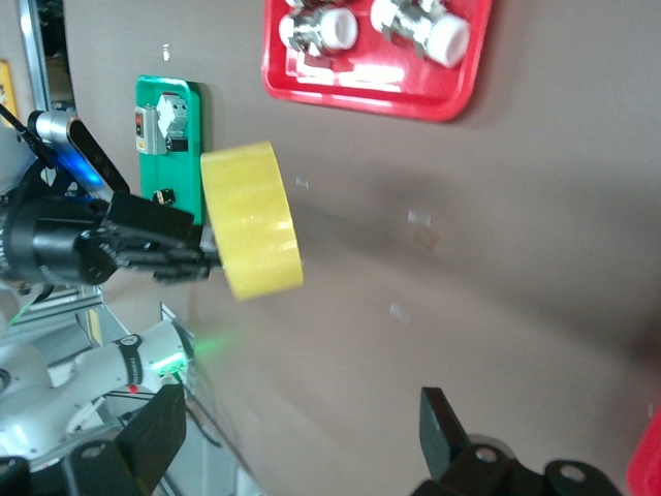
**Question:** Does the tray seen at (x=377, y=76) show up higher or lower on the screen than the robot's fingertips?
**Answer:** Higher.

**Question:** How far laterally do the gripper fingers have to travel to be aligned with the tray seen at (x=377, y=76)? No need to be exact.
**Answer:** 7 centimetres right.

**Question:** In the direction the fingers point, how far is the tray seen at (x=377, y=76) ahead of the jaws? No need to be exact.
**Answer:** 33 centimetres.

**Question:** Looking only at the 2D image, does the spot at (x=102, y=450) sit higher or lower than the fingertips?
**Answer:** Lower.

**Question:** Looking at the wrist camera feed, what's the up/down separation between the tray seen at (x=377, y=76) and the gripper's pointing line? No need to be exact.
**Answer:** 23 centimetres up.

